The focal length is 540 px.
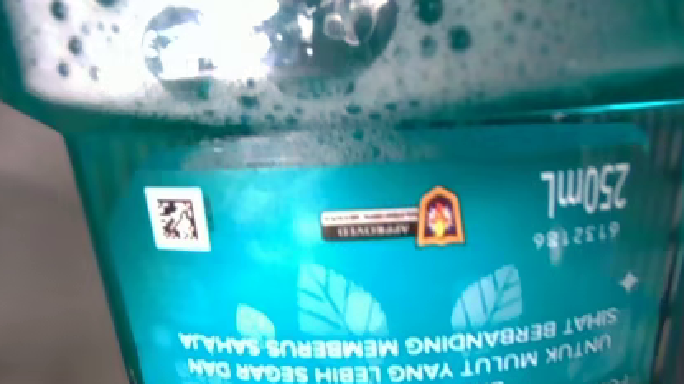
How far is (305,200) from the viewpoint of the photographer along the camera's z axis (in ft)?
0.150

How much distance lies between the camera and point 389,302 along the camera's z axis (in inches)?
1.81

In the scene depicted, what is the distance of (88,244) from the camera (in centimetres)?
9.7

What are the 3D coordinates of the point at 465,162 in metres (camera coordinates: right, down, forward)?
(0.010, -0.002, 0.043)

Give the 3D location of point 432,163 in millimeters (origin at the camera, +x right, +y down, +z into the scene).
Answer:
(8, -2, 44)

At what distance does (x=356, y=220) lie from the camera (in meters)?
0.045

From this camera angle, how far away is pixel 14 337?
4.11 inches

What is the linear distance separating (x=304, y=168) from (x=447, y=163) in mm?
12

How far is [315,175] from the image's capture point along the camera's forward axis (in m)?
0.045

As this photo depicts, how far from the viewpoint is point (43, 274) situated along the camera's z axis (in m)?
0.100

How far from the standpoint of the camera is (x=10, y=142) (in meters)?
0.094

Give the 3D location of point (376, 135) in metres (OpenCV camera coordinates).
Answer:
(0.003, -0.005, 0.044)

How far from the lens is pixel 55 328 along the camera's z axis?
4.04 inches
